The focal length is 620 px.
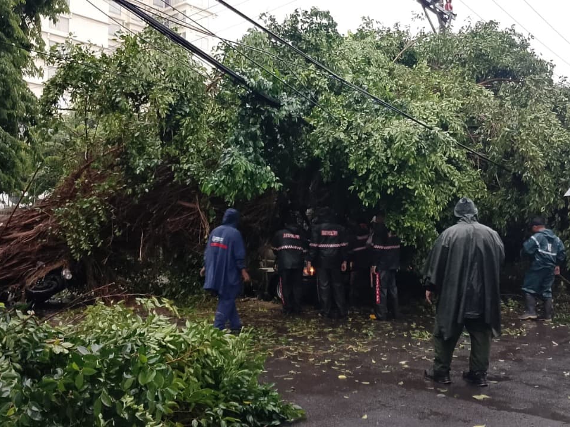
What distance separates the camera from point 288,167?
10189mm

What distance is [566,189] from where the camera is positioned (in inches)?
408

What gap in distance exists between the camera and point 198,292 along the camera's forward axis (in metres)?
11.6

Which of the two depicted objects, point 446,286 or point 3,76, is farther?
point 3,76

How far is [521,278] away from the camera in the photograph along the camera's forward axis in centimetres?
1272

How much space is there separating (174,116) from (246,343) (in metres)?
5.35

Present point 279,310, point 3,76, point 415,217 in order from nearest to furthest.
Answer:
point 415,217, point 279,310, point 3,76

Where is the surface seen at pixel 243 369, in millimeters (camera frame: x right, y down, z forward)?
(-330, 1237, 4890)

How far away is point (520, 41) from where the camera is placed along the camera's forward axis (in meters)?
13.3

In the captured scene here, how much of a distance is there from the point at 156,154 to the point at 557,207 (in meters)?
6.84

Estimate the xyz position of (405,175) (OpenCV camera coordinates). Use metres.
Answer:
(1.73, -0.54, 8.82)

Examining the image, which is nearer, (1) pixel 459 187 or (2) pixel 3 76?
(1) pixel 459 187

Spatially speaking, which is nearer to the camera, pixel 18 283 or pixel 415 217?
pixel 415 217

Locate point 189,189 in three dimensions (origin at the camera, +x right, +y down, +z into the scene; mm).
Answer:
(-1680, -425, 10940)

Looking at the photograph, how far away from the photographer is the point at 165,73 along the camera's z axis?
944 cm

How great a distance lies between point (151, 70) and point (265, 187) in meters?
2.50

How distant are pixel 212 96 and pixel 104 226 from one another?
124 inches

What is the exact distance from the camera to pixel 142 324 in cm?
468

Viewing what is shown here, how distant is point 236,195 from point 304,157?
4.58 ft

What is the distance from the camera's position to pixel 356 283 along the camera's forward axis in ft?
37.6

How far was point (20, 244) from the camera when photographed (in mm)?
11290

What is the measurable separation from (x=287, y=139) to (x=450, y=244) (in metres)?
4.32

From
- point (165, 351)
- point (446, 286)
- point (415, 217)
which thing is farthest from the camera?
point (415, 217)
